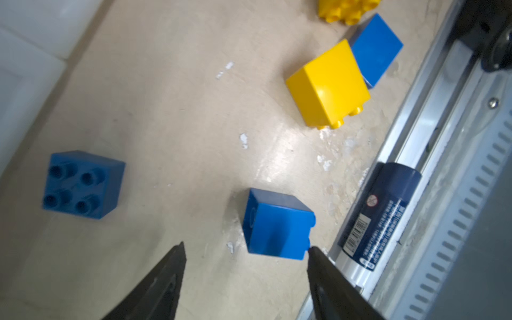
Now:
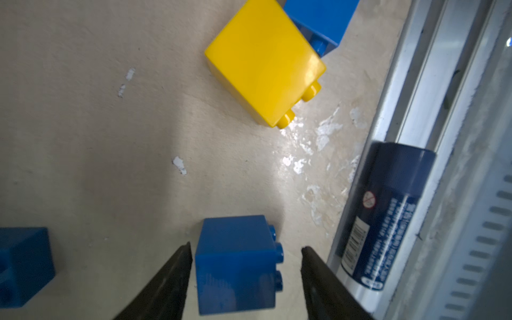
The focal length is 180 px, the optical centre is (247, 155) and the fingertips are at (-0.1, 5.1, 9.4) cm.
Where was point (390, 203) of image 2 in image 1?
[388, 203]
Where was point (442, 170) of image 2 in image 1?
[420, 194]
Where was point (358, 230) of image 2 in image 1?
[361, 222]
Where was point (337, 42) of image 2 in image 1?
[372, 85]
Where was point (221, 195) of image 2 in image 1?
[267, 172]
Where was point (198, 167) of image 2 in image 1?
[257, 146]
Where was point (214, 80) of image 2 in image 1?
[285, 87]
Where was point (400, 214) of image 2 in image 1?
[394, 212]
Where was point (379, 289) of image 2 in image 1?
[371, 269]
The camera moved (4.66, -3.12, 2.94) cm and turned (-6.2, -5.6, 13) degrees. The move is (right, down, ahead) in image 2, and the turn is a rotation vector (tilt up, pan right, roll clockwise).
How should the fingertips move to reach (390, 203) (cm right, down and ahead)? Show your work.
In image 1: (388, 203)
Lens distortion: small
With the camera's turn undone = (388, 203) rotated by (6.2, 5.6, -13) degrees = (422, 149)
Parallax in y = 149 - 203 = -54 px
Pixels from centre = 149 - 155 = -6 px
Depth = (focal length * move down - pixels from centre * move ahead) / parallax = (180 * (-3.12) - (-6) * 2.94) / (-54) = (-561.6 - (-17.64)) / (-54) = -543.96 / (-54) = 10.1 cm
Right of the camera = (x - centre x) * depth / focal length = (390 - 247) * 10.1 / 180 = 8.0 cm
Down from the camera = (y - centre y) * depth / focal length = (203 - 155) * 10.1 / 180 = 2.7 cm
Offset = (right, down, depth) - fingertips = (8.0, 2.7, 10.1) - (-0.1, 5.1, 9.4) = (8.1, -2.4, 0.7) cm
Would the fingertips close on that exact spot? no
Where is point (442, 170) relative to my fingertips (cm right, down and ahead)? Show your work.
In image 1: (420, 194)
Lens distortion: small
With the camera's turn undone = (420, 194) rotated by (6.2, 5.6, -13) degrees = (459, 131)
Parallax in y = 131 - 170 = -39 px
Pixels from centre = 131 - 155 = -24 px
Depth = (focal length * move down - pixels from centre * move ahead) / parallax = (180 * (-3.12) - (-24) * 2.94) / (-39) = (-561.6 - (-70.56)) / (-39) = -491.04 / (-39) = 12.6 cm
Right of the camera = (x - centre x) * depth / focal length = (442 - 247) * 12.6 / 180 = 13.7 cm
Down from the camera = (y - centre y) * depth / focal length = (170 - 155) * 12.6 / 180 = 1.1 cm
Offset = (right, down, depth) - fingertips = (13.7, 1.1, 12.6) - (-0.1, 5.1, 9.4) = (13.8, -4.0, 3.2) cm
Would the fingertips close on that exact spot? no
